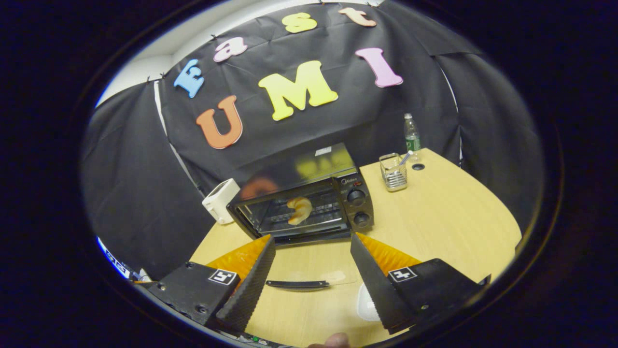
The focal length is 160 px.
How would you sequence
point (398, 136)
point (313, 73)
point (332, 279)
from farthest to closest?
point (398, 136) → point (313, 73) → point (332, 279)

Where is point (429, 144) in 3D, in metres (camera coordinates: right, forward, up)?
(0.709, 0.697, 0.226)

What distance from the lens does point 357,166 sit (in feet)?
1.045

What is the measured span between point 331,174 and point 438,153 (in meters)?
0.874

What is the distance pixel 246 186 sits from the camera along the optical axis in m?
0.449

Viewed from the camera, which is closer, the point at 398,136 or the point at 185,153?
the point at 398,136

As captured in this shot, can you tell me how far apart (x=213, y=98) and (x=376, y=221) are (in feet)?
3.496

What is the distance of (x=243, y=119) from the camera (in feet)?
2.451

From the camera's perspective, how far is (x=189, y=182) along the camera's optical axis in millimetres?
857

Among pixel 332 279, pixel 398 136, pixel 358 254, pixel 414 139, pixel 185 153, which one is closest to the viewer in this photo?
pixel 358 254

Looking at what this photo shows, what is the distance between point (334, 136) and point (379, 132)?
9.49 inches

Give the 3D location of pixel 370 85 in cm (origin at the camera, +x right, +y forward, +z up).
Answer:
(30.4, 61.3, 53.2)

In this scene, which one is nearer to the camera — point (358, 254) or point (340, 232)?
point (358, 254)

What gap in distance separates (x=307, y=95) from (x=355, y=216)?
681 millimetres

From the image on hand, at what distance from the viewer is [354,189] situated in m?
0.317

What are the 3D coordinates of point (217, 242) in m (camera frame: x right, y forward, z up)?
(-0.413, 0.531, -0.324)

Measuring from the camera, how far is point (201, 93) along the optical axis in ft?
2.071

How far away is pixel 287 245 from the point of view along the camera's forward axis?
0.432m

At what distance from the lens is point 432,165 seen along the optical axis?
0.505 m

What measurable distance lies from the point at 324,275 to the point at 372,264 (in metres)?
0.291

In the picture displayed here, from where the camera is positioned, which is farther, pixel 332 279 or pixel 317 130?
pixel 317 130

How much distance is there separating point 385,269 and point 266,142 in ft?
2.732

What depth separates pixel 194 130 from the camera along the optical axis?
0.737m
